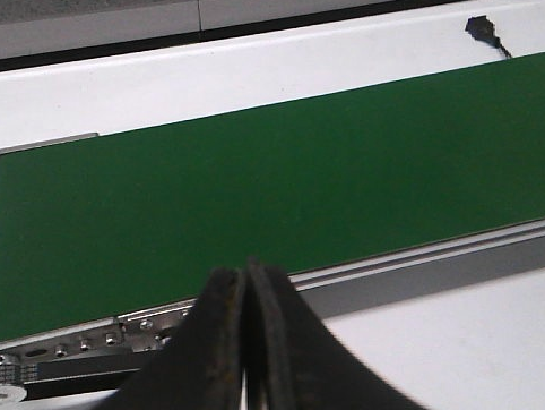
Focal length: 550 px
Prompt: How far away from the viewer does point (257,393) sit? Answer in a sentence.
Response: In this image, the depth of point (257,393) is roughly 0.106 m.

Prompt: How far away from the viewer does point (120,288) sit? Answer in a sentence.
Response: In this image, the depth of point (120,288) is roughly 0.335 m.

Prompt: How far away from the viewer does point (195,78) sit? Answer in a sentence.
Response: In this image, the depth of point (195,78) is roughly 0.551 m.

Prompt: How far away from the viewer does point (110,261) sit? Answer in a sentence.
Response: In this image, the depth of point (110,261) is roughly 0.346 m.

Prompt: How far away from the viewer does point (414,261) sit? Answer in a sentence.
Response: In this image, the depth of point (414,261) is roughly 0.360 m.

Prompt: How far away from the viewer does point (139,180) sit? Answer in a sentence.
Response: In this image, the depth of point (139,180) is roughly 0.385 m.

